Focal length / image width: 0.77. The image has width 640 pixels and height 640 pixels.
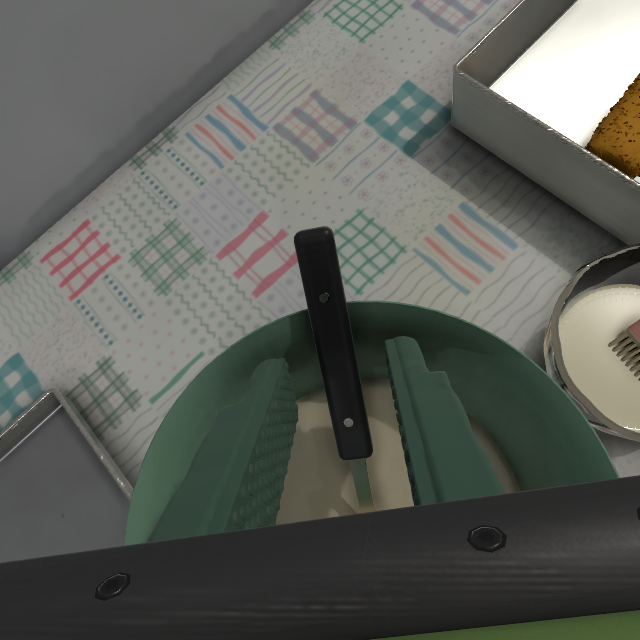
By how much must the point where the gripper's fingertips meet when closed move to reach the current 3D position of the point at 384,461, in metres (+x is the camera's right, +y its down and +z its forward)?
(0.021, 0.042, 0.039)

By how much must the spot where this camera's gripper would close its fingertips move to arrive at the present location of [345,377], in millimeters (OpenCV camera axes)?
(2, 0, 0)

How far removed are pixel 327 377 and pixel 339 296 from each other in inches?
1.24

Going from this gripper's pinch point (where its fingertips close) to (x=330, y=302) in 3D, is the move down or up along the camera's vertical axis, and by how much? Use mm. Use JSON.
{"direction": "up", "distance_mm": 28}

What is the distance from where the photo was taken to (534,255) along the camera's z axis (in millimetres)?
270

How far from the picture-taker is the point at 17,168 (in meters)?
0.300

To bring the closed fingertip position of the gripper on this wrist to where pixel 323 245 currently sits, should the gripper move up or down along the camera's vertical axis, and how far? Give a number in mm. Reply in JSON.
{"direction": "up", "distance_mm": 47}

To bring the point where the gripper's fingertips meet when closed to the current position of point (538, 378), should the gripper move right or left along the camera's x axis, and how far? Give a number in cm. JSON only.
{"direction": "right", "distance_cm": 6.7}

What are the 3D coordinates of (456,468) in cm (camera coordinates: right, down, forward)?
(2.6, 2.8, 9.5)

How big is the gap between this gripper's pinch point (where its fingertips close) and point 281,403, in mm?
30

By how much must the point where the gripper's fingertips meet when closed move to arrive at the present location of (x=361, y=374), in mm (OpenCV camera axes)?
(12, 4, 48)

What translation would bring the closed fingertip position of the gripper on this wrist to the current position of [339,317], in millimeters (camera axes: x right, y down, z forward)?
(-1, -22, -7)

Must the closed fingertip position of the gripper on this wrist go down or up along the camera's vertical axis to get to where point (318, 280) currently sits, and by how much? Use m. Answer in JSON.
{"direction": "up", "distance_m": 0.035}

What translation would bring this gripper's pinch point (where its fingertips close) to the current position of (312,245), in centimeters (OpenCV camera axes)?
(-1.0, -4.7, -1.4)

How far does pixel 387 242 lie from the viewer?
0.936 ft

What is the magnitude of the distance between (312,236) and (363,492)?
0.107m

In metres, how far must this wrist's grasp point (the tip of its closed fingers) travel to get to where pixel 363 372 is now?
0.048

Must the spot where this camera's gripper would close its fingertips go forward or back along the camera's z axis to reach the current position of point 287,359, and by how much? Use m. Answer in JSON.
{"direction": "forward", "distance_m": 0.020}

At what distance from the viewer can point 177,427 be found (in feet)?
0.613
